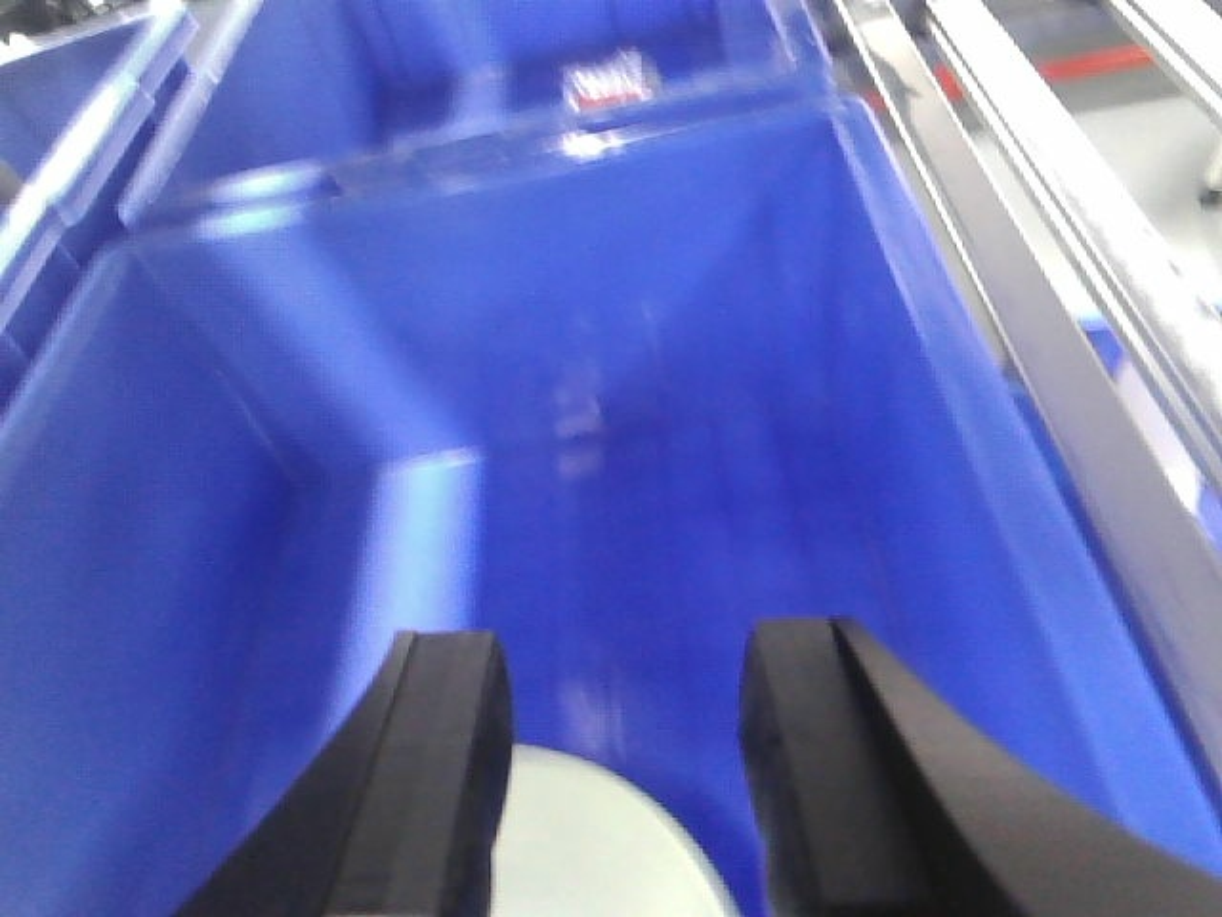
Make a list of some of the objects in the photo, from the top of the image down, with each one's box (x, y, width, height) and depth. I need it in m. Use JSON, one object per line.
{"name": "blue plastic bin", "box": [0, 0, 195, 399], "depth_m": 0.633}
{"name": "metal rail", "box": [827, 0, 395, 793], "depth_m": 0.394}
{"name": "blue plastic bin", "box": [122, 0, 705, 224], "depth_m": 0.635}
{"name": "metal rail", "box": [1106, 0, 116, 128], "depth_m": 0.751}
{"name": "metal rail", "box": [928, 0, 294, 493], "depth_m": 0.532}
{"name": "blue plastic bin", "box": [0, 96, 1222, 821], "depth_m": 0.523}
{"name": "white round object", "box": [491, 745, 248, 172], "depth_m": 0.362}

